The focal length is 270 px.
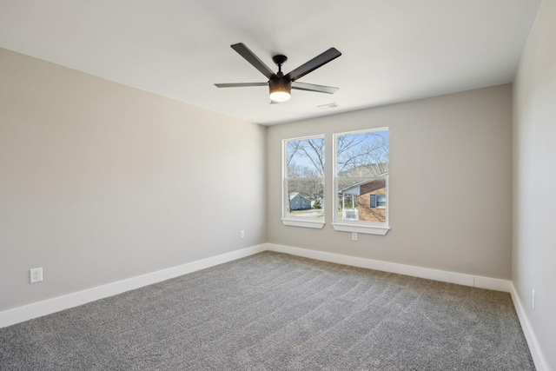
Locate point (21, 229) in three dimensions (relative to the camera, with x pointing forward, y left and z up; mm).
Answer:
(2523, 2365, -408)

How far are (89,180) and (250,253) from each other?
2.83 metres

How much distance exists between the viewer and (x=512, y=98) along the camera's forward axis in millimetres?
3070

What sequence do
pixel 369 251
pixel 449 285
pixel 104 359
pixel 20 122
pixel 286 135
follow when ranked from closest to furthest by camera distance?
1. pixel 104 359
2. pixel 20 122
3. pixel 449 285
4. pixel 369 251
5. pixel 286 135

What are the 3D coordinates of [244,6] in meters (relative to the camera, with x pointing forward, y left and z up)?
(1.85, 0.23, 1.21)

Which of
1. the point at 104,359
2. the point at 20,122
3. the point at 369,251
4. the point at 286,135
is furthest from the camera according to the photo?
the point at 286,135

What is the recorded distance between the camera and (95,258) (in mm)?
3008

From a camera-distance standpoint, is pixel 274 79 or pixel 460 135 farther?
pixel 460 135

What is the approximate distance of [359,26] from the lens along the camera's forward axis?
208 cm

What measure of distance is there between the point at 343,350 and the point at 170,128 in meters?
3.30

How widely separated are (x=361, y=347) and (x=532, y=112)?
7.40 feet

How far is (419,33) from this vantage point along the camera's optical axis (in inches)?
85.4

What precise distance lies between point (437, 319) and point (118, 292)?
11.1 feet

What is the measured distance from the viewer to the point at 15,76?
2.49 m

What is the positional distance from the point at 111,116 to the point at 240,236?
267cm

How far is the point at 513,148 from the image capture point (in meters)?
3.01

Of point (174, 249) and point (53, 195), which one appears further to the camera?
point (174, 249)

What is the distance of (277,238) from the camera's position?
5.24m

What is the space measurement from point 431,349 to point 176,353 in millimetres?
1916

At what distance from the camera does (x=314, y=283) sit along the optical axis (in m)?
3.48

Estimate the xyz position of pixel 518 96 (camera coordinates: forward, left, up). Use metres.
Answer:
(2.73, -2.40, 0.88)

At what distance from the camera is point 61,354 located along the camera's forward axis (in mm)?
2029

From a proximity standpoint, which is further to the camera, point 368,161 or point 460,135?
point 368,161
